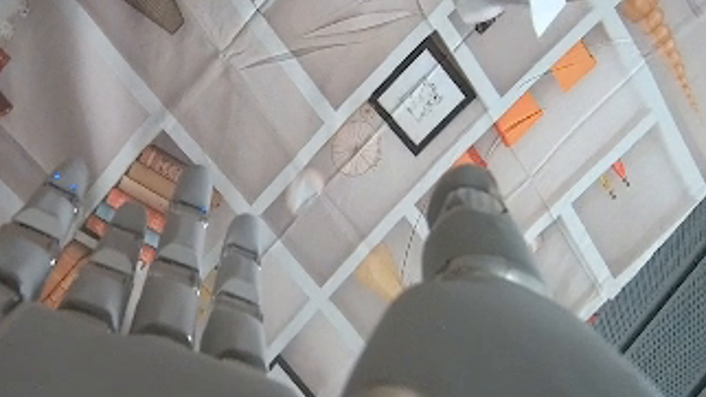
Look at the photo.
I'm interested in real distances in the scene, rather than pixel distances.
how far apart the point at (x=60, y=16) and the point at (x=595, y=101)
68.1 cm
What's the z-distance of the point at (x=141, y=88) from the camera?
It's roughly 51.8 cm from the lens.
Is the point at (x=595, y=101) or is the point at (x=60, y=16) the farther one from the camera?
Looks like the point at (x=595, y=101).
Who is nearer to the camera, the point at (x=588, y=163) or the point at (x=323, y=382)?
The point at (x=323, y=382) is closer.
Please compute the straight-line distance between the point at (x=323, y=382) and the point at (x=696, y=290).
My estimate is 127.7 cm.
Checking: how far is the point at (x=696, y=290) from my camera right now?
About 155.6 cm.
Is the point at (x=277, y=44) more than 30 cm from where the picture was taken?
Yes.
